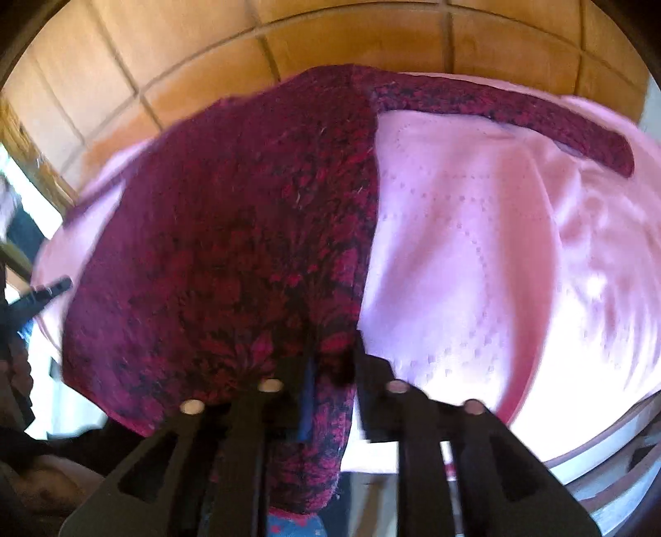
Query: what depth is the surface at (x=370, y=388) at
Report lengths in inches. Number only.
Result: 3.0
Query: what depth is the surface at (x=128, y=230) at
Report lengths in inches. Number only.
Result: 7.9
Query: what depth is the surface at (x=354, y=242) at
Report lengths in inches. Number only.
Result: 5.0
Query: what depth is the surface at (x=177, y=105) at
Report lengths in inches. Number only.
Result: 18.7
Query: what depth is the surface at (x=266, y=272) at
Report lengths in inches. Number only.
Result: 5.2
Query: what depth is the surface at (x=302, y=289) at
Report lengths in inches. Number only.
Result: 4.8
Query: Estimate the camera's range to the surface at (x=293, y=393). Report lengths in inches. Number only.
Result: 2.9
